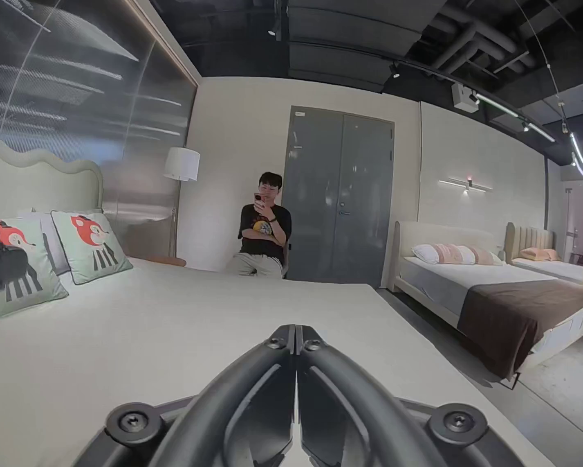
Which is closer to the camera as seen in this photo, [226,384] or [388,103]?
[226,384]

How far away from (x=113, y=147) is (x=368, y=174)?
112.14 inches

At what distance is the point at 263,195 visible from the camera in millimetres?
1861

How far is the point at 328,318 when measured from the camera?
87.3cm

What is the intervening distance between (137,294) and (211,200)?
2162mm

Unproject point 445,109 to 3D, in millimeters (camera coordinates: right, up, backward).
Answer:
(2411, 1952, -2781)

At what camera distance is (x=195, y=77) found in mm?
2543

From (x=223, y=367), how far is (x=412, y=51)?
426.8cm

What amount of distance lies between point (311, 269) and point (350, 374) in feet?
9.613

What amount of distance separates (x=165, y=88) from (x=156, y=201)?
1291mm

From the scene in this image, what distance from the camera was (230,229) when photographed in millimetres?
2890

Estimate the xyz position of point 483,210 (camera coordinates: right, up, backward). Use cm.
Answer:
(306.5, 34.6, -287.5)

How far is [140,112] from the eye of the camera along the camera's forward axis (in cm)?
173.3

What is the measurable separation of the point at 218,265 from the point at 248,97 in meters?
2.263

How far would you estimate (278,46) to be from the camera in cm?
267.7

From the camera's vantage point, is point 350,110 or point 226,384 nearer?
point 226,384

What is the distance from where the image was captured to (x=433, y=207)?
287.5 centimetres

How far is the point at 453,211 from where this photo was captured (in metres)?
2.876

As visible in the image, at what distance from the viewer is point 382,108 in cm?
277.7

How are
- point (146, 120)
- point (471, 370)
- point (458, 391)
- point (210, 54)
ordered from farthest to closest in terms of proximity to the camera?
point (210, 54) > point (146, 120) > point (471, 370) > point (458, 391)

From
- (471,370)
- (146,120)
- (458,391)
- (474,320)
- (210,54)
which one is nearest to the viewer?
(458,391)

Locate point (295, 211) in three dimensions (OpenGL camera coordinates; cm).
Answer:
(5.3, 27.5, -289.5)

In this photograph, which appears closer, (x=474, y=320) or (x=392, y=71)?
(x=474, y=320)
